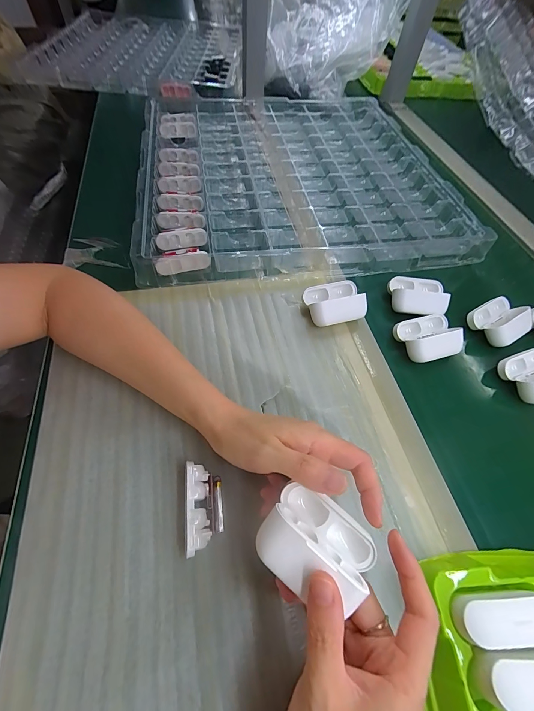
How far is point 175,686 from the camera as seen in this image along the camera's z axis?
6.94 inches

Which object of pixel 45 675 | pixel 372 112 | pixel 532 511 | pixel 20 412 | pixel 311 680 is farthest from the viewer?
pixel 20 412

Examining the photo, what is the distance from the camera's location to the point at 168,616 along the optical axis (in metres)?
0.195

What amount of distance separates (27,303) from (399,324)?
0.358 meters

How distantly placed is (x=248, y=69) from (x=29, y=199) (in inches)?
37.27

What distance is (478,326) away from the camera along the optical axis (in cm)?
35.1

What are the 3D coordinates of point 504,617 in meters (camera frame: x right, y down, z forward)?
(0.138, 0.153, 0.174)

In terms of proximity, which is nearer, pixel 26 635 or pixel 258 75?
pixel 26 635

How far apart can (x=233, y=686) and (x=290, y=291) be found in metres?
0.333

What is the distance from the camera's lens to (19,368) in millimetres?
955

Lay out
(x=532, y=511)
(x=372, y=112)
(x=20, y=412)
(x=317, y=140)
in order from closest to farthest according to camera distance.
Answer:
(x=532, y=511), (x=317, y=140), (x=372, y=112), (x=20, y=412)

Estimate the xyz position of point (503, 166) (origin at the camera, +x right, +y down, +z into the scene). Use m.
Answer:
(0.627, -0.501, 0.792)

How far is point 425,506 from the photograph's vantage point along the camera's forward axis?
9.59 inches

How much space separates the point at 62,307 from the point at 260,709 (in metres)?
0.312

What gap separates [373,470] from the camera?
7.61 inches

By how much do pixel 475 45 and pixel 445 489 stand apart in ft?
2.685

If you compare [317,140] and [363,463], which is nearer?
[363,463]

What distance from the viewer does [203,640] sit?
7.40 inches

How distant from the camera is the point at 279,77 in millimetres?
701

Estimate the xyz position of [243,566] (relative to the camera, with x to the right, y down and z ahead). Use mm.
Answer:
(-17, 150, 212)

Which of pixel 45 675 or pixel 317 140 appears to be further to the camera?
pixel 317 140

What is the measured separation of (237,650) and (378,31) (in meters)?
1.030

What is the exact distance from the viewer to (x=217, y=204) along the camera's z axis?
17.65 inches
